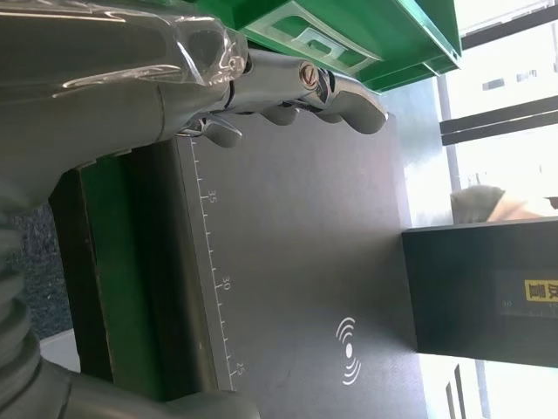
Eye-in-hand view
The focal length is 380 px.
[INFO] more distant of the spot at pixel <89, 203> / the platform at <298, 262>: the platform at <298, 262>
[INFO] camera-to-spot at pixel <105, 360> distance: 19.0 cm
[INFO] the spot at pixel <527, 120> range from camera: 250.9 cm
